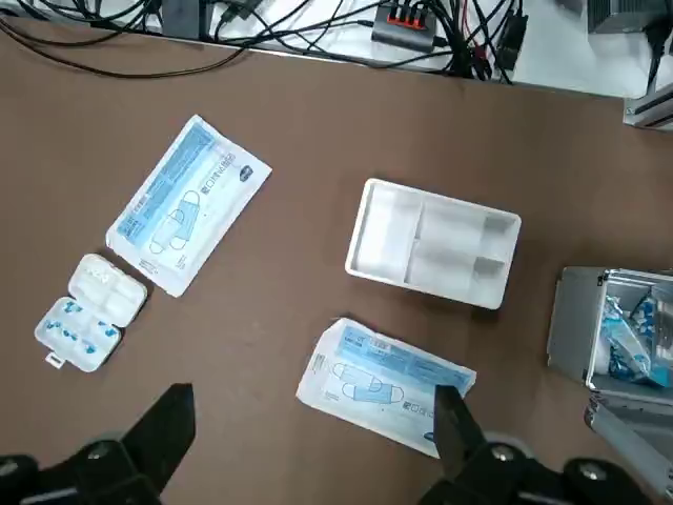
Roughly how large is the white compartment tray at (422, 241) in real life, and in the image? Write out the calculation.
Actual size ≈ 23.5 cm
Edges: (355, 225), (510, 262)
Apparent size = √((510 - 355)² + (262 - 225)²) = 159 px
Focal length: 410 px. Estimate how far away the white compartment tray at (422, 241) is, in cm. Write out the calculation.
Depth = focal length · actual size / apparent size = 410 · 23.5 / 159 = 60.6 cm
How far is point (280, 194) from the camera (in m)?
0.629
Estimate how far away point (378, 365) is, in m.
0.613
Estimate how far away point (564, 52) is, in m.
0.633
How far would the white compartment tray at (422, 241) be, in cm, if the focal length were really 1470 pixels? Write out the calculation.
Depth = focal length · actual size / apparent size = 1470 · 23.5 / 159 = 217.3 cm
